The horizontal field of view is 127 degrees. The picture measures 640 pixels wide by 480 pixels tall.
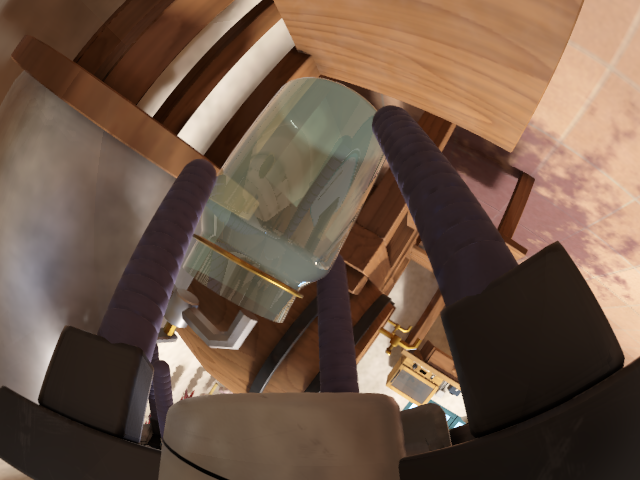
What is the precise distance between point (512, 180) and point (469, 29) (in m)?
0.867

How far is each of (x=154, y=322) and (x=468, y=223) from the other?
8.0cm

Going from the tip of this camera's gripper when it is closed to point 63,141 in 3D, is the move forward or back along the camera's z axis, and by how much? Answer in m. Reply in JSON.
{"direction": "forward", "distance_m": 0.028}

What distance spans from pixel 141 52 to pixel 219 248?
0.792 feet

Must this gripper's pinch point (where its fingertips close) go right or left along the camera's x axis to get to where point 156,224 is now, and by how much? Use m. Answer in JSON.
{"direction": "left", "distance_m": 0.047}

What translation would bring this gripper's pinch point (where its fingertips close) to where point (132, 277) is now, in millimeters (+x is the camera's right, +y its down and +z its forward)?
(-46, 37, -70)

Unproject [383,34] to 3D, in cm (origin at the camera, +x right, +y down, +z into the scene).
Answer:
(7.5, -24.3, 27.4)

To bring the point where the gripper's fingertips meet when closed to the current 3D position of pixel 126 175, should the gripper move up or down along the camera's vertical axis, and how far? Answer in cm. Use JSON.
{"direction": "up", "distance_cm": 3.1}

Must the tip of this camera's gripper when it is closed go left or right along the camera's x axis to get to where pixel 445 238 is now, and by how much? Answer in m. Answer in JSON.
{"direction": "right", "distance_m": 0.032}

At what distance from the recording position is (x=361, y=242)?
2.027 ft

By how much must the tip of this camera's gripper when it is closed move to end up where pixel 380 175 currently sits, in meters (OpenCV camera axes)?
(0.370, -0.361, 1.534)

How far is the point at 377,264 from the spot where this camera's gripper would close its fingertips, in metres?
0.595

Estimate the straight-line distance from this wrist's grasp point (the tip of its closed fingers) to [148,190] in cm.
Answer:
17.7

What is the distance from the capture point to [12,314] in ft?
0.535

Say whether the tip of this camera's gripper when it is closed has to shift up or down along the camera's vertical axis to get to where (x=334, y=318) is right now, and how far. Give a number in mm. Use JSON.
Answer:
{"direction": "down", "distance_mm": 63}

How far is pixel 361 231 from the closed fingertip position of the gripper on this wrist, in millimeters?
495

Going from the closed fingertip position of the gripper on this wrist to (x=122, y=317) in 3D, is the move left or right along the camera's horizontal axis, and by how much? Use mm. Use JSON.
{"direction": "left", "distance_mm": 43}

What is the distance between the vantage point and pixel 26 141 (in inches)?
5.90

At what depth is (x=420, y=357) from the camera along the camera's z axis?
1.909 m

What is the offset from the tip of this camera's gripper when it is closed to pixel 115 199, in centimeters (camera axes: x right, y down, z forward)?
(-17.5, -1.0, 7.1)
